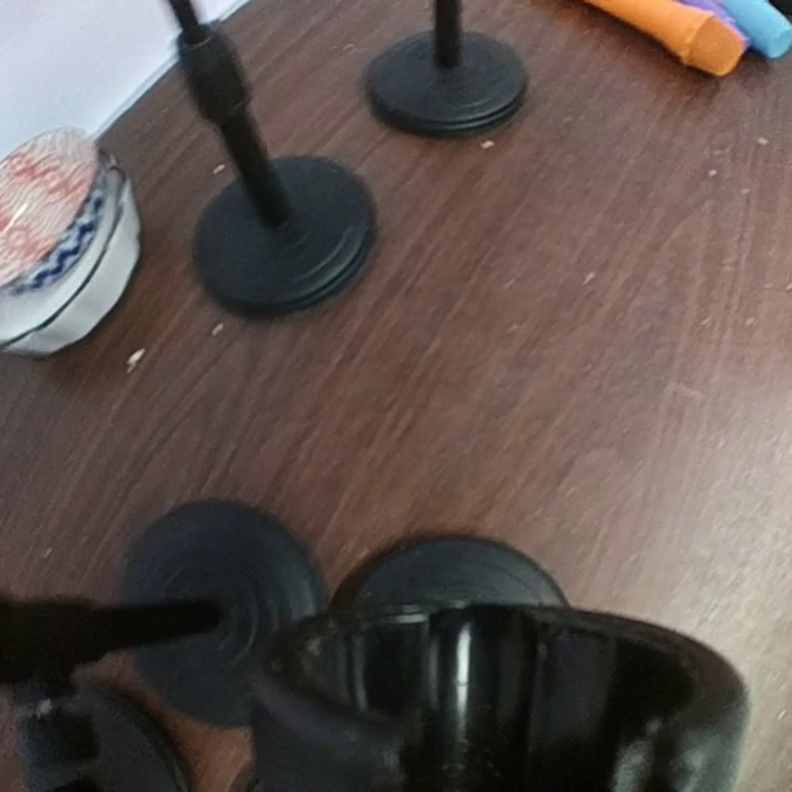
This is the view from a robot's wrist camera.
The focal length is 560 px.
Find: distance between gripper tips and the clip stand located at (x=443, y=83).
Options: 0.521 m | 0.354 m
0.354 m
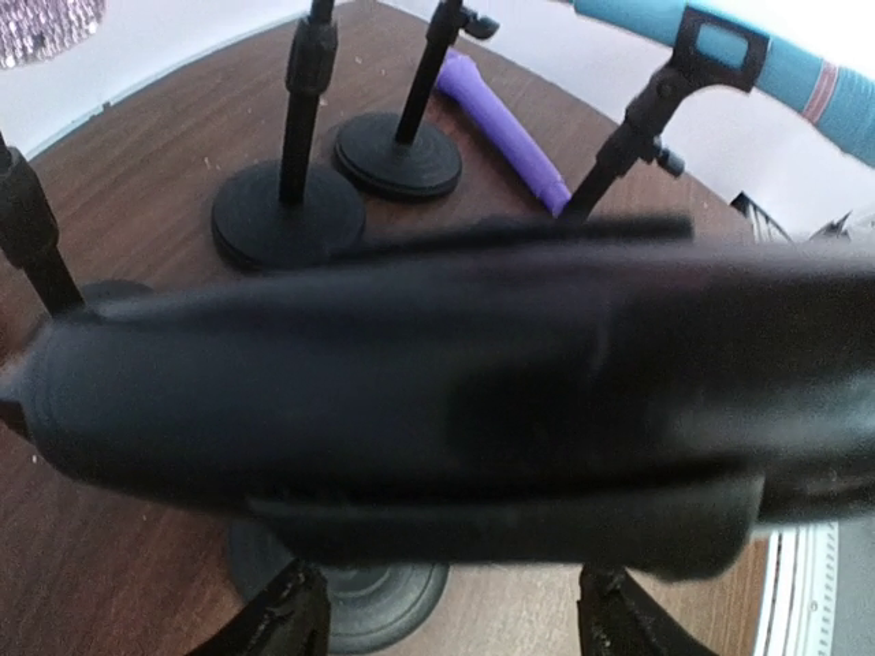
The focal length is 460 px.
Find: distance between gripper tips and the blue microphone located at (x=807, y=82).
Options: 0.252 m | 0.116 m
0.252 m
